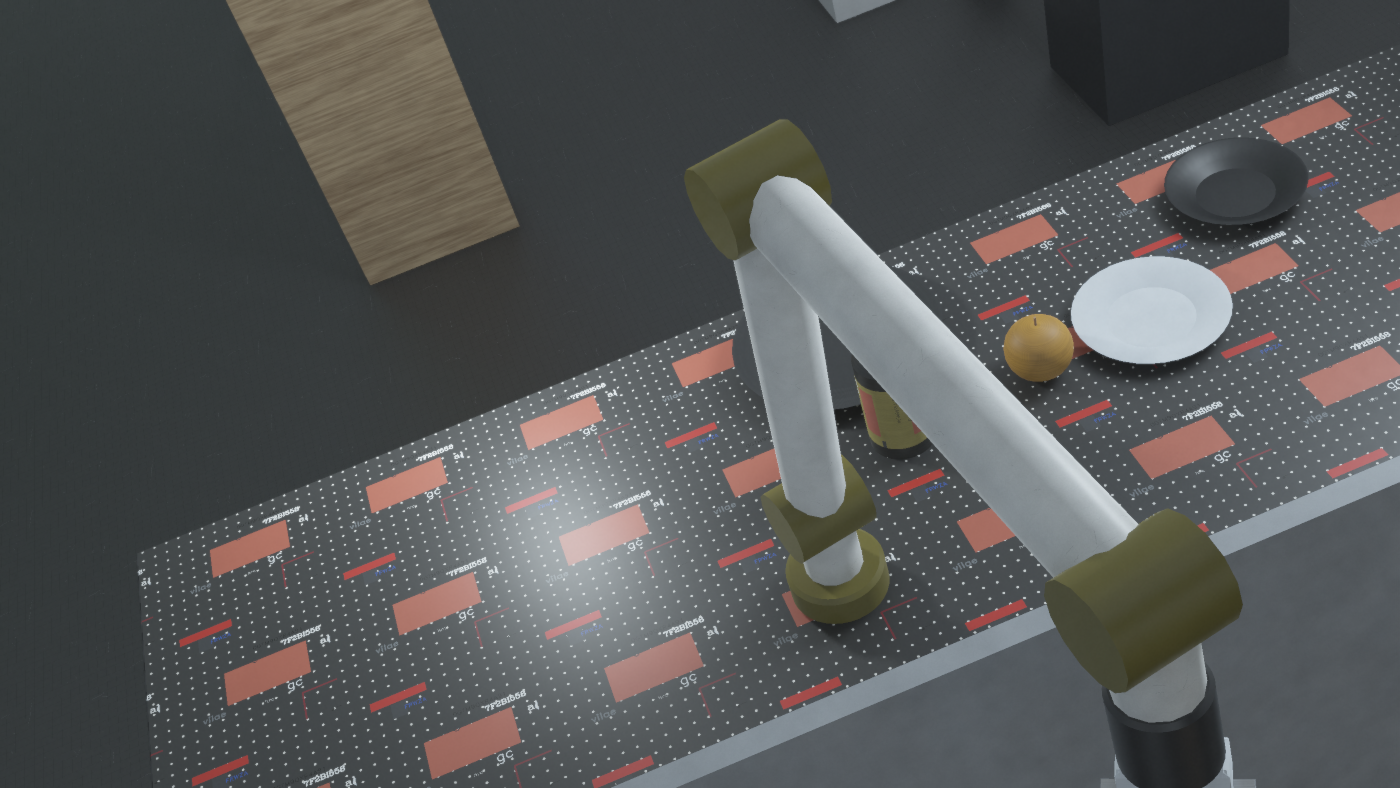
**Question:** Could you figure out which of pixel (889, 22) and the plate at (1236, 181) is farther away?
**Answer:** pixel (889, 22)

**Question:** camera to pixel (488, 221) distance pls
Measure in cm. Just the number.
**Answer:** 338

**Question:** Need to know the nearer one: pixel (1166, 352) or pixel (1085, 155).
**Answer:** pixel (1166, 352)

